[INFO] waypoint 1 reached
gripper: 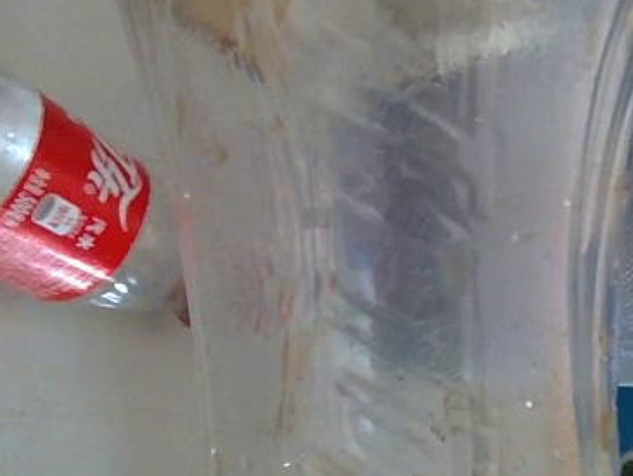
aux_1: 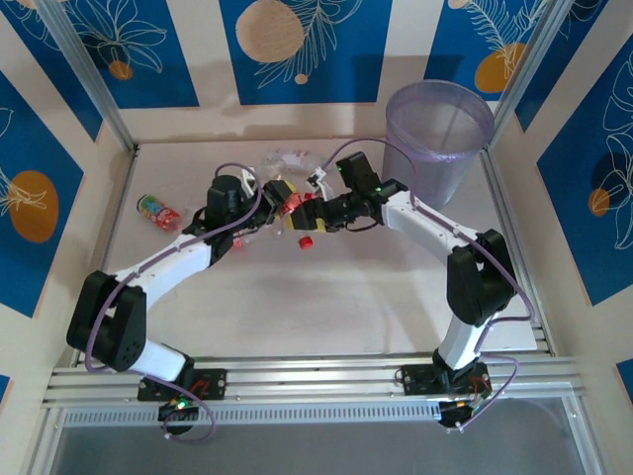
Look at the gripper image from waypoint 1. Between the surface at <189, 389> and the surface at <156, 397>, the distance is one inch.
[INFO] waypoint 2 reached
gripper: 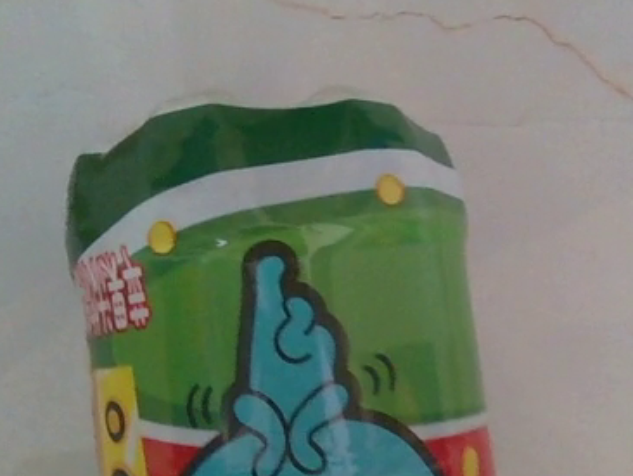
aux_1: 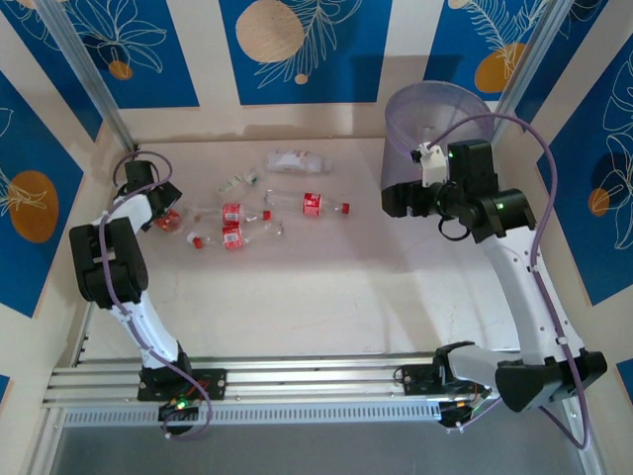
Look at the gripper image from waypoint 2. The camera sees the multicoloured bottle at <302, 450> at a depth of three inches.
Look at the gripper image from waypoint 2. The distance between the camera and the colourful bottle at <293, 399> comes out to three inches.
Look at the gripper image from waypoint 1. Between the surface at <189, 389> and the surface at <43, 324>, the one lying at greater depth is the surface at <189, 389>.
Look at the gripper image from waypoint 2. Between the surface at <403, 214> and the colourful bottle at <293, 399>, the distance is one inch.
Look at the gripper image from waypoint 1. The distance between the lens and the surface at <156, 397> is thirteen inches.
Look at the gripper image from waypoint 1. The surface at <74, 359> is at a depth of eleven inches.
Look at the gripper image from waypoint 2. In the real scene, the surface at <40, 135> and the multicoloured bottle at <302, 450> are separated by four inches, point to point.
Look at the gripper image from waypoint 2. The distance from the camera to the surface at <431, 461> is three inches.
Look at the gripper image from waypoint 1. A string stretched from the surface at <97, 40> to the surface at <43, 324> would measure five inches.
